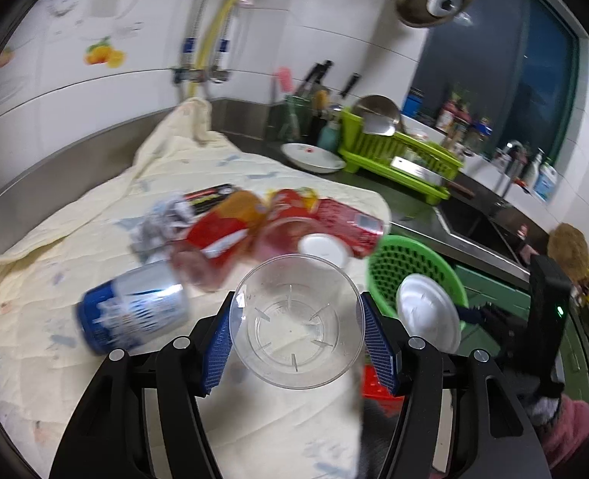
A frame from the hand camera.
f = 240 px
[request] Checking: how far is the spot at pixel [204, 378] from my camera right now (cm)? Tell me briefly.
[reply] The depth is 6.4 cm.
[request] What's the camera's distance to the spot at pixel [382, 124] (cm)? Tell me briefly.
[reply] Somewhere near 55.9 cm.
[request] What is the depth value of the spot at pixel [162, 290] (cm)? Tell me briefly.
[reply] The spot at pixel [162, 290] sits about 17.3 cm away.
[request] Who is nearer to the camera, the spot at pixel [395, 99] or the spot at pixel [217, 357]? Tell me briefly.
[reply] The spot at pixel [217, 357], by the look of it.
[request] I'm checking: the spot at pixel [244, 117] further than 100 cm from the camera?
[reply] No
[request] Estimate the real-world distance between the spot at pixel [203, 221] and the spot at pixel [204, 378]. [cm] Tell me briefly.
[reply] It comes to 20.9 cm.
[request] How far is the spot at pixel [382, 124] away from the spot at pixel [162, 290] (cm)? Tell me briefly.
[reply] Approximately 63.0 cm.
[request] Quick check: how far is the spot at pixel [395, 99] from the spot at pixel [217, 357] (cm)? Tell me briefly.
[reply] approx 101.3 cm
